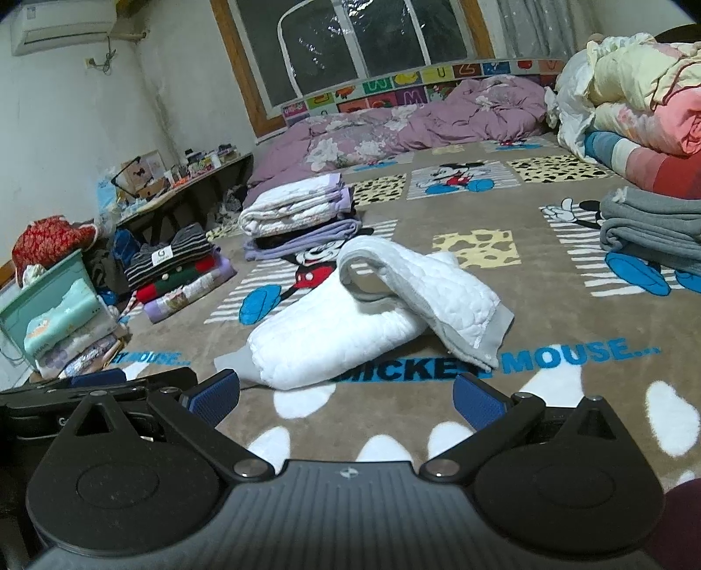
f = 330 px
Q: What depth would a depth sensor at the camera report for the spot at (576, 197), in m? Reply in plain English.
A: Around 0.55 m.
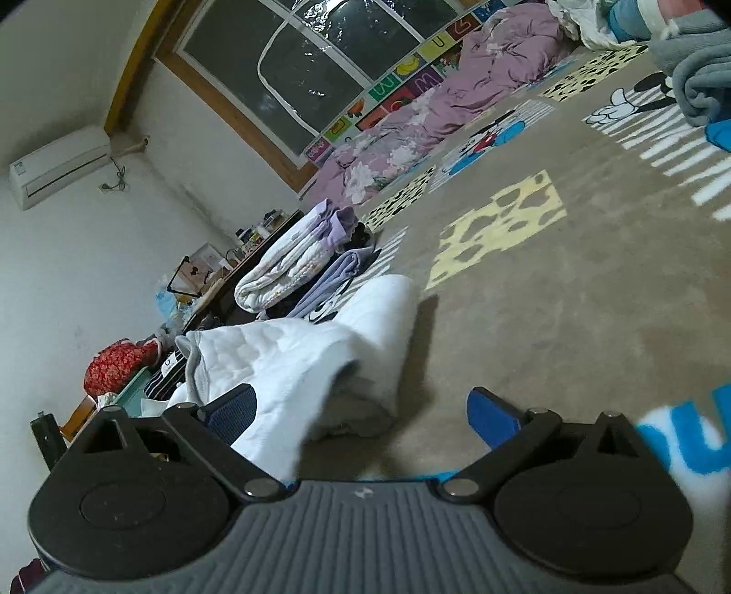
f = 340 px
Q: What depth would a depth sensor at the camera report for the spot at (315, 96), in m? Reply in plain English.
A: Around 1.55 m.
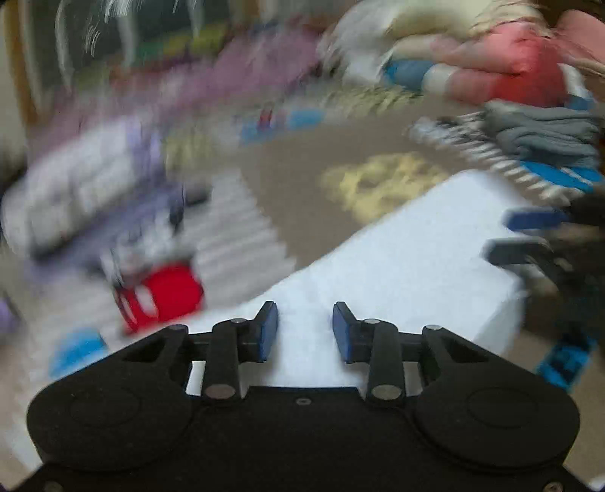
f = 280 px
Q: What depth would a depth sensor at the camera report for the spot at (205, 111), in m? Reply in plain English.
A: Around 1.06 m.
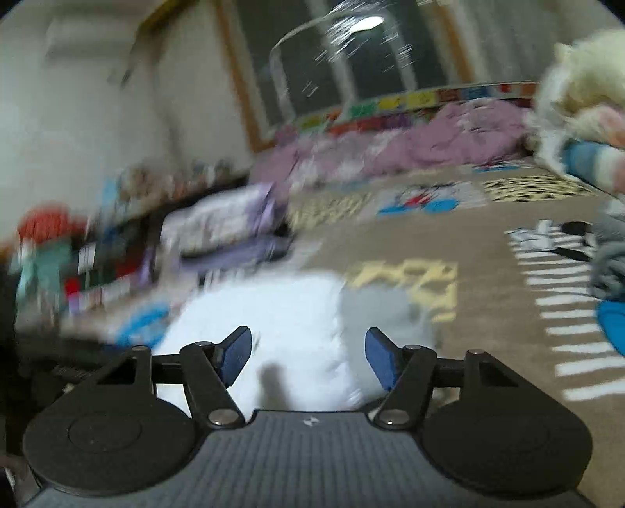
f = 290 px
Q: What depth would a depth sensor at the camera report for the spot at (219, 99), in m? Reply in plain English.
A: Around 1.81 m.
